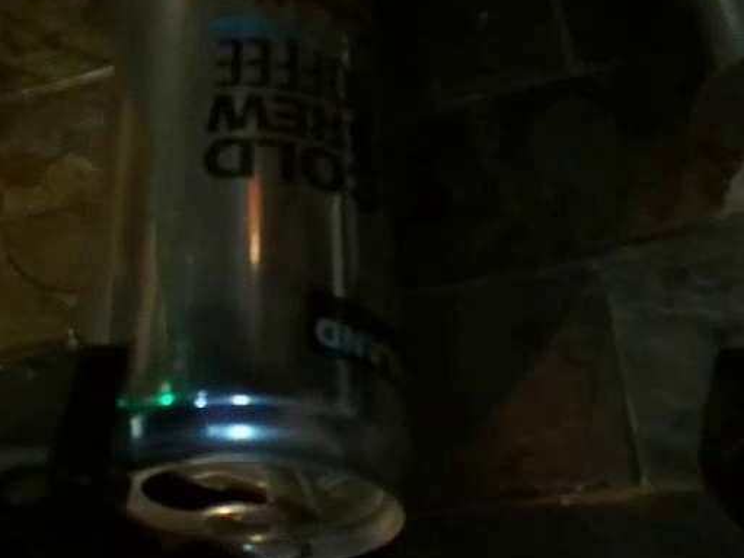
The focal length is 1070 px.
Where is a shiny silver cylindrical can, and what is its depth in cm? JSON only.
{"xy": [256, 302], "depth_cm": 17.3}
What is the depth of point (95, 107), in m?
0.309
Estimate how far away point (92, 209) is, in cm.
28.8
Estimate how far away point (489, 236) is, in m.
0.231
